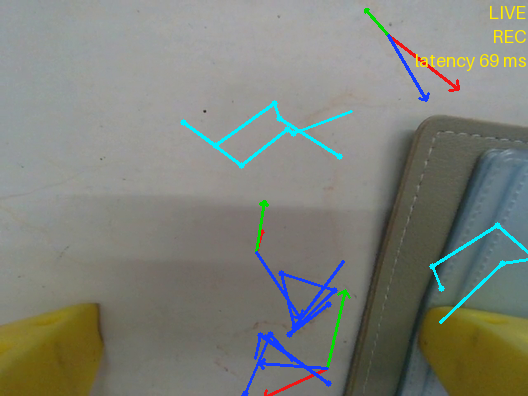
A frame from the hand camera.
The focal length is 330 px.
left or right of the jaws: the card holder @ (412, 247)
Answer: right
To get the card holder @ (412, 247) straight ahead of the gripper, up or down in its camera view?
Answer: up
